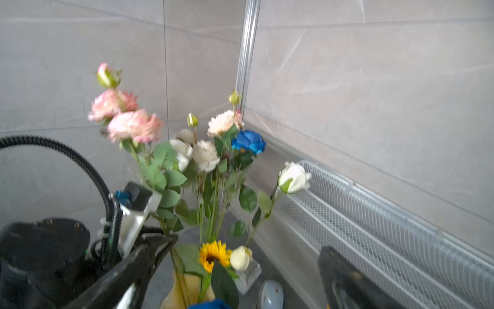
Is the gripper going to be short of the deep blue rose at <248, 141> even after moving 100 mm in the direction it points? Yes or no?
Yes

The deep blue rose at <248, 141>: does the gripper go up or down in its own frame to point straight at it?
Move down.

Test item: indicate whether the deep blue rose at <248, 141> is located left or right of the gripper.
Easy: right.

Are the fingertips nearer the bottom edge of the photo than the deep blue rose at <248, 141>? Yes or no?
Yes.

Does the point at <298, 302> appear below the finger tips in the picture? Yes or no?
Yes.

